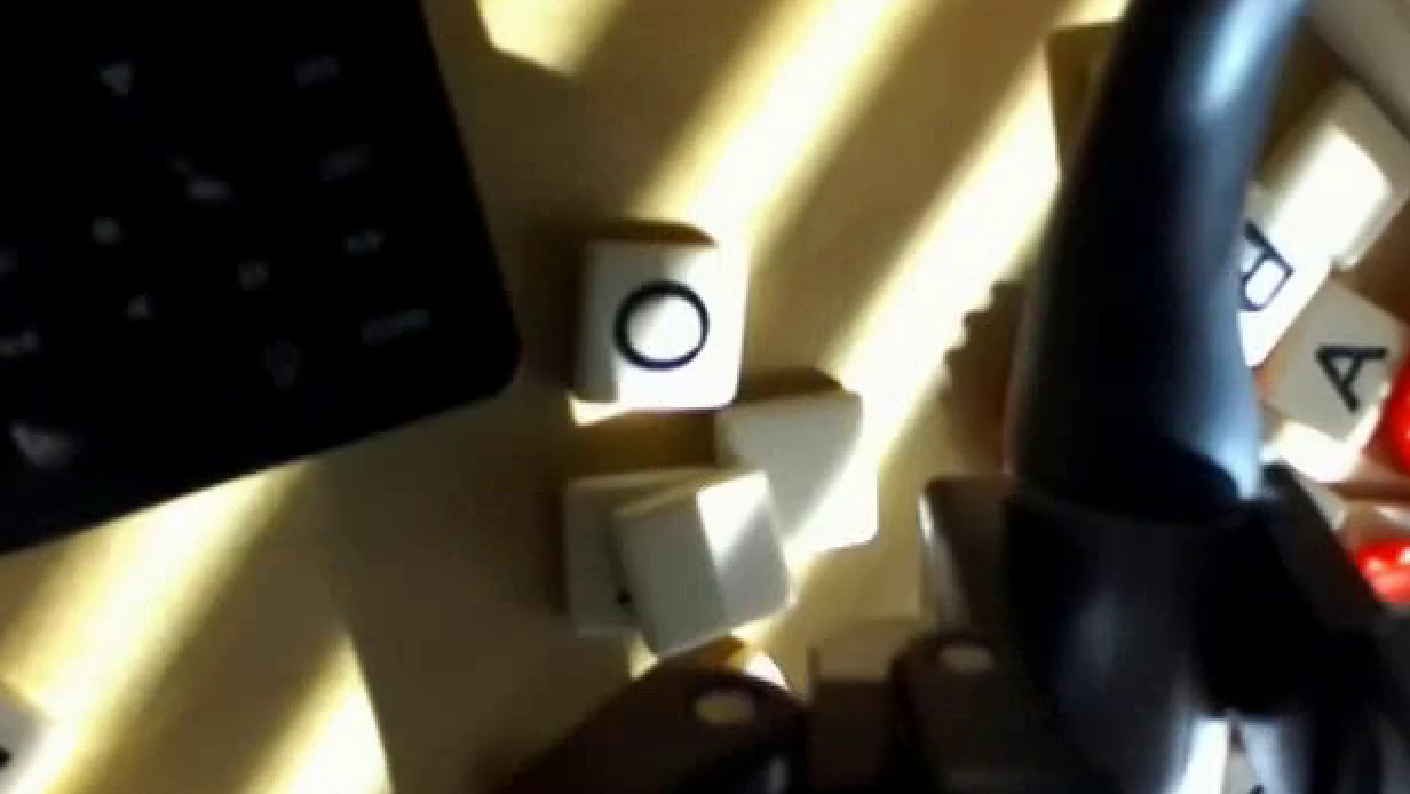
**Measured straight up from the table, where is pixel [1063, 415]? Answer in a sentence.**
Its height is 5.9cm.

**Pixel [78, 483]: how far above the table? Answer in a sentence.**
It's 2.7cm up.

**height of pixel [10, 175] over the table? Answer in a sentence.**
It's 2.6cm up.

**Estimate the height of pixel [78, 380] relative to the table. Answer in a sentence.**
Its height is 2.7cm.

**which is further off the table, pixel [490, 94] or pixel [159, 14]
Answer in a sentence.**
It's pixel [159, 14].

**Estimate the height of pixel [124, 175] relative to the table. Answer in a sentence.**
Its height is 2.6cm.

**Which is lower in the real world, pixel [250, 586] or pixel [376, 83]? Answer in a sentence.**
It's pixel [250, 586].

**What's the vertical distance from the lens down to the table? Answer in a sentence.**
The camera is at 18.5cm.

